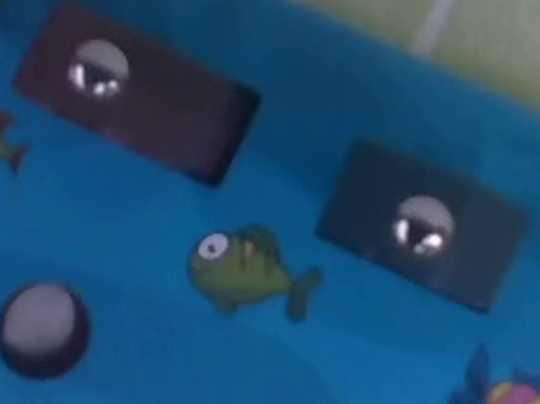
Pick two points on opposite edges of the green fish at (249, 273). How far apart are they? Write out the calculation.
Actual span ≈ 1.6 cm
Edge pixels: (205, 238), (302, 315)
Apparent span = √((302 - 205)² + (315 - 238)²) = 124 px
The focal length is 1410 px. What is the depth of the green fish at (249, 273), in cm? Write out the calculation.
Distance from the camera = focal length · actual span / apparent span = 1410 · 1.6 / 124 = 18.2 cm
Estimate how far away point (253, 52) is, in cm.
18.9
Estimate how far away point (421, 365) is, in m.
0.184
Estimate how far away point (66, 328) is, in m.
0.186
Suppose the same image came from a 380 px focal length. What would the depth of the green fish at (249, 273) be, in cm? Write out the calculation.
Distance from the camera = focal length · actual span / apparent span = 380 · 1.6 / 124 = 4.9 cm
